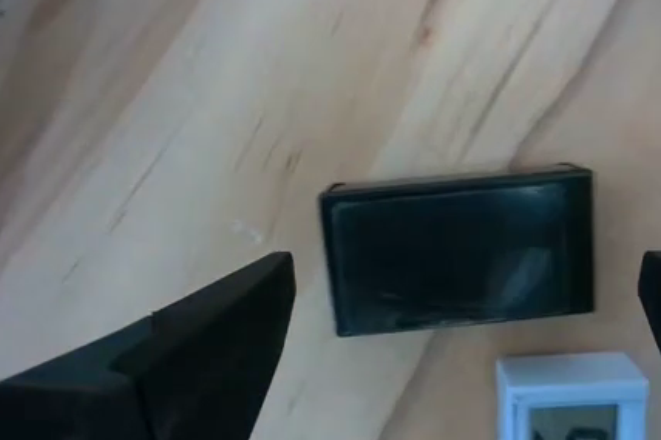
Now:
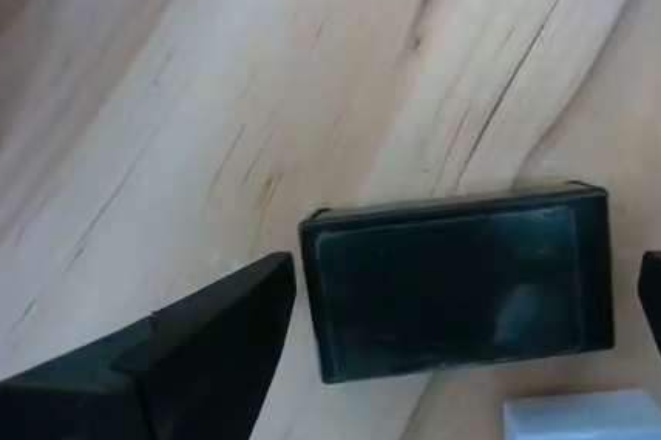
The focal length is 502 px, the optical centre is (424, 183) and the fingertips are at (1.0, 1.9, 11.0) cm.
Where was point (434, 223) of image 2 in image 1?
[438, 196]
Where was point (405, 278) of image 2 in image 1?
[411, 244]
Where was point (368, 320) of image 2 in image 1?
[378, 280]
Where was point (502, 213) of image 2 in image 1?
[499, 189]
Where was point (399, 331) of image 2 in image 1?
[404, 291]
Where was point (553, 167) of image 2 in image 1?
[546, 149]
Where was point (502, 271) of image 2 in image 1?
[497, 241]
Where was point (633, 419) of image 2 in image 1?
[612, 377]
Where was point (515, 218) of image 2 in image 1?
[510, 193]
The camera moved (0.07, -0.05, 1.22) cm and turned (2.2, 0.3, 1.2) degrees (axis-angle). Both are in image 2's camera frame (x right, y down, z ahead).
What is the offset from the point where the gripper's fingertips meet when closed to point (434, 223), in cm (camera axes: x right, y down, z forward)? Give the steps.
Same point in image 1: (438, 196)
Lens distortion: small
With the camera's turn undone = (438, 196) rotated by (-2.2, -0.3, -1.2) degrees = (436, 215)
Shift in y = 215 - 223 = -8 px, too small to triangulate
Depth by eye ≈ 9.6 cm
Right of the camera = (x - centre x) × depth / focal length = (434 - 424) × 9.6 / 502 = 0.2 cm
Down from the camera = (y - centre y) × depth / focal length = (223 - 183) × 9.6 / 502 = 0.8 cm
From the fingertips = (right, down, depth) - fingertips = (0.2, 0.8, 9.6) - (1.0, 1.9, 11.0) = (-0.8, -1.1, -1.4) cm
Between the fingers? maybe
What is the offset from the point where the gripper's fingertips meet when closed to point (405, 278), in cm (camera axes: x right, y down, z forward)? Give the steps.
Same point in image 1: (411, 244)
Lens distortion: small
With the camera's turn undone = (411, 244) rotated by (-2.2, -0.3, -1.2) degrees = (410, 264)
Shift in y = 264 - 278 = -14 px
Pixels from centre = 264 - 183 = 81 px
Depth = (focal length × move down - pixels from centre × move ahead) / shift = (502 × (-0.05) - 81 × 1.22) / (-14) = (-25.1 - 98.82) / (-14) = -123.92 / (-14) = 8.9 cm
Right of the camera = (x - centre x) × depth / focal length = (405 - 424) × 8.9 / 502 = -0.3 cm
Down from the camera = (y - centre y) × depth / focal length = (278 - 183) × 8.9 / 502 = 1.7 cm
From the fingertips = (right, down, depth) - fingertips = (-0.3, 1.7, 8.9) - (1.0, 1.9, 11.0) = (-1.3, -0.2, -2.1) cm
Between the fingers? yes
